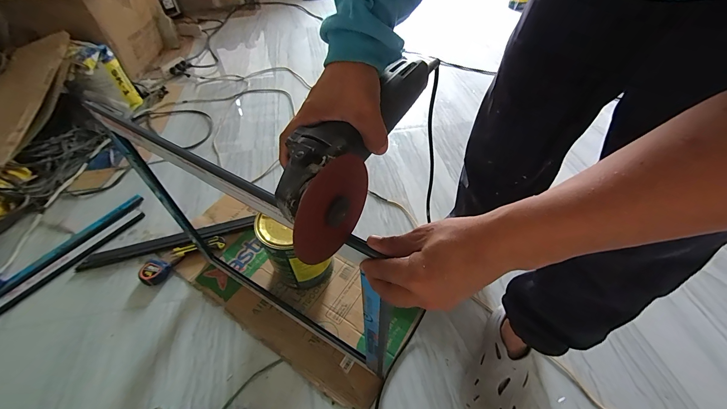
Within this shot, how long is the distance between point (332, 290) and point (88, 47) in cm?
150.3

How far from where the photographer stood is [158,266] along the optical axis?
858mm

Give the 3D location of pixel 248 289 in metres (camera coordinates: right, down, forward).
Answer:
(-0.310, 0.227, 0.824)

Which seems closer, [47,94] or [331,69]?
[331,69]

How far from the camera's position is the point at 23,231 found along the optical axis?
99.4cm

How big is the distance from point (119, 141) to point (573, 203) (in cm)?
67.5

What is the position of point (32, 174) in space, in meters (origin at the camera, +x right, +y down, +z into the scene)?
(-1.197, -0.109, 1.109)

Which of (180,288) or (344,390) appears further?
(180,288)

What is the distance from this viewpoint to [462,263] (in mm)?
246

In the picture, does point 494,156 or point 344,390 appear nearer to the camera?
point 494,156

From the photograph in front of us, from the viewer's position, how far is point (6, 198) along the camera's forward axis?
1007 mm

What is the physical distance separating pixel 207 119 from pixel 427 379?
4.375 feet

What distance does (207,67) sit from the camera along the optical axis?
1792mm

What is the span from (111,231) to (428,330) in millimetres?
1008

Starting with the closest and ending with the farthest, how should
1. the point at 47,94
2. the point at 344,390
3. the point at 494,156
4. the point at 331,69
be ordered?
1. the point at 331,69
2. the point at 494,156
3. the point at 344,390
4. the point at 47,94

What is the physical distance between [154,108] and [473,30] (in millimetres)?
2177

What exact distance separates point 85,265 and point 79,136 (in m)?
0.669

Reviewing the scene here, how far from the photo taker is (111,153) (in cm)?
123.3

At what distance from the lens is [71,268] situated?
2.954 feet

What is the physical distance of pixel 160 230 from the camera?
0.971m

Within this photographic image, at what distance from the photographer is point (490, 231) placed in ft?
0.807

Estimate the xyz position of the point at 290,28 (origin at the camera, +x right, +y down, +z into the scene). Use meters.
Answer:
(-0.509, -1.228, 2.144)

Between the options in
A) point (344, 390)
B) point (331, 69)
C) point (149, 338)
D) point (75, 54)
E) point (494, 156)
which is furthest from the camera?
point (75, 54)
